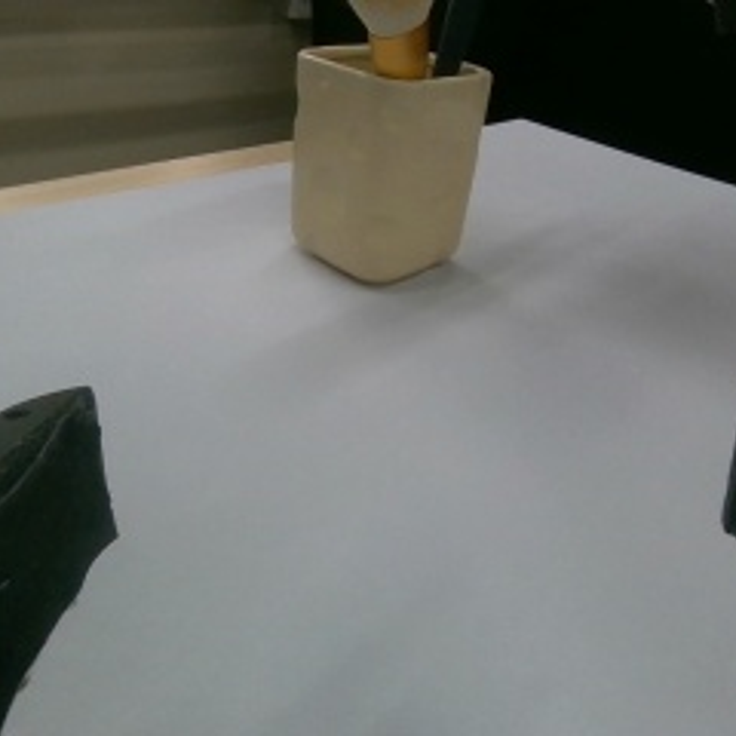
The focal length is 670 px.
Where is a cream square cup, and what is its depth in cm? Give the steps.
Position in the image: (387, 130)
Edges: (359, 280), (393, 80)
Size in pixels = √((393 − 359)² + (280 − 80)²) = 203 px
Real size ≈ 10.2 cm
Depth = focal length × real size / size in pixels = 670 × 10.2 / 203 = 33.7 cm
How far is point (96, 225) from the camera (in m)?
0.401
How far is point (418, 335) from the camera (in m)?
0.331
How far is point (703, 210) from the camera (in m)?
0.524
